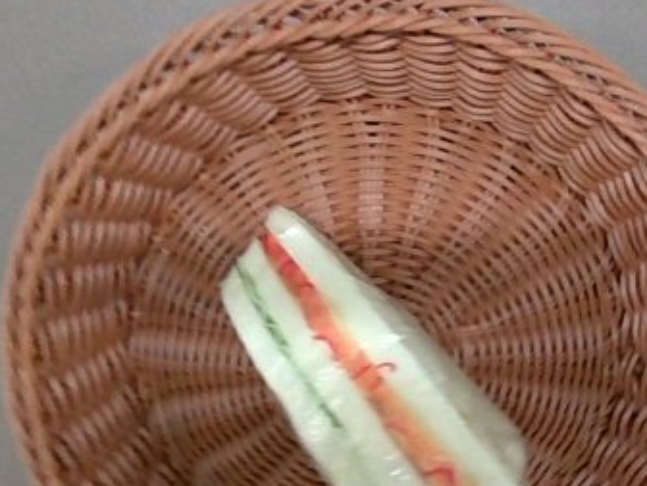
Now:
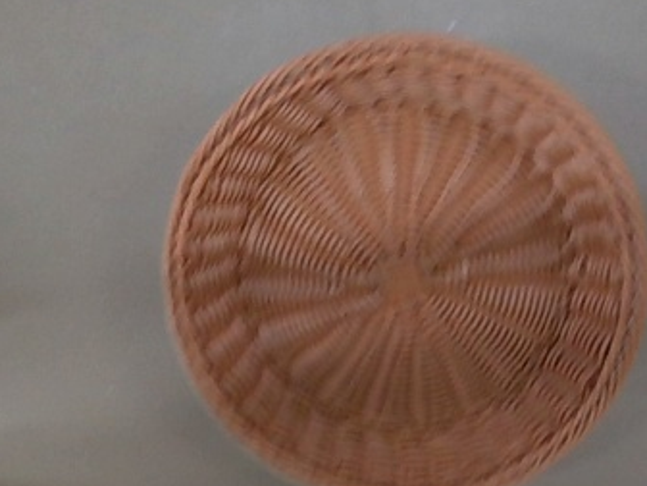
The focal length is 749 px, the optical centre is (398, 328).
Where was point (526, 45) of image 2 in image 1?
[592, 40]
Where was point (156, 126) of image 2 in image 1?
[27, 89]
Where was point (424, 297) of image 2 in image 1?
hidden
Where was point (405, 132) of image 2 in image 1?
[403, 143]
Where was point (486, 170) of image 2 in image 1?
[515, 214]
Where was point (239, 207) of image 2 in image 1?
[139, 225]
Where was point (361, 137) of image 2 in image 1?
[336, 143]
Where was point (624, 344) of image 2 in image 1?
out of view
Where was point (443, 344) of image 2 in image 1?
hidden
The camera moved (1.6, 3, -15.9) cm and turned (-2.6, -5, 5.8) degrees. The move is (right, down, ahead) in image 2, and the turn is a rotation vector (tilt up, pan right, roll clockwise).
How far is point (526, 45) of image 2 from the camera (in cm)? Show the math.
Same point in image 1: (592, 40)
Lens distortion: small
With the camera's turn undone = (592, 40) rotated by (2.6, 5, -5.8) degrees = (634, -30)
Shift in x = 634 - 526 = 108 px
Pixels from centre = 634 - 398 = 236 px
Depth = (focal length · move right - pixels from centre · move ahead) / shift = (749 · 1.6 - 236 · (-15.9)) / 108 = (1198.4 - (-3752.4)) / 108 = 4950.8 / 108 = 45.8 cm
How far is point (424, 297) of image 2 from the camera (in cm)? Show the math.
Same point in image 1: hidden, so can't triangulate
Depth by eye ≈ 49.5 cm
